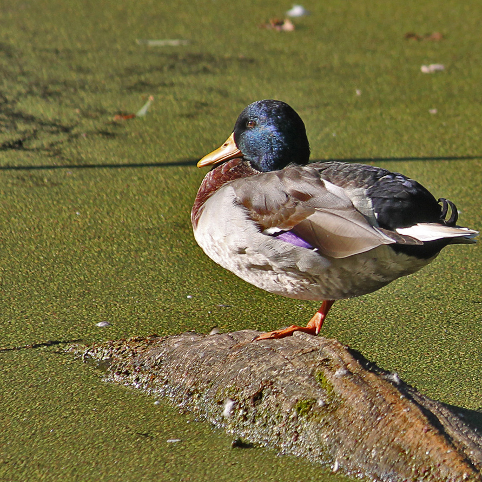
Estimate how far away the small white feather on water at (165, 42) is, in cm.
1831.7
